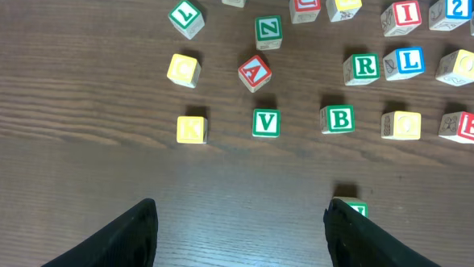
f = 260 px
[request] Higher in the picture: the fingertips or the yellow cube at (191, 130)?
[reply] the yellow cube at (191, 130)
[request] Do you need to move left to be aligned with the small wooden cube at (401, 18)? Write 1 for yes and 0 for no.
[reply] 0
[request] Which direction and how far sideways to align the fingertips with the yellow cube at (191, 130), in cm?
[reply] 5.4cm to the left
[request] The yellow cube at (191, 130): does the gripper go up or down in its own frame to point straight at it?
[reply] down
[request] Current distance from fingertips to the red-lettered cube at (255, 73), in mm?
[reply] 227mm
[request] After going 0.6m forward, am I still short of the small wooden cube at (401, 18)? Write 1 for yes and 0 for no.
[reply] 0
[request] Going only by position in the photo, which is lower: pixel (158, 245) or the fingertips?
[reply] pixel (158, 245)
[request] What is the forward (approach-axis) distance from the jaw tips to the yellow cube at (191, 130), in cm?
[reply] 19.4cm
